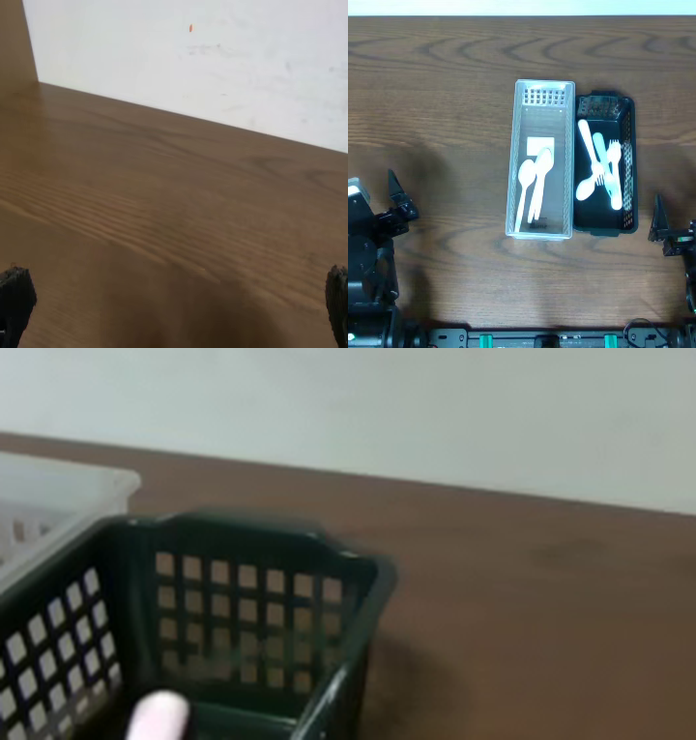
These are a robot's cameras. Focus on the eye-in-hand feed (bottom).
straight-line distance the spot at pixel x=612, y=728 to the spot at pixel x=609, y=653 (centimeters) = 6.4
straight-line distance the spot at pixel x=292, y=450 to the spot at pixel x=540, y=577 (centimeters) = 22.7
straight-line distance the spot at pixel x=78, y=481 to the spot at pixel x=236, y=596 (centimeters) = 9.0
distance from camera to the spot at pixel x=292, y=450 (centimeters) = 65.6
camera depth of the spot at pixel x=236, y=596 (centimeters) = 38.3
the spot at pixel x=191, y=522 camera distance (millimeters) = 377
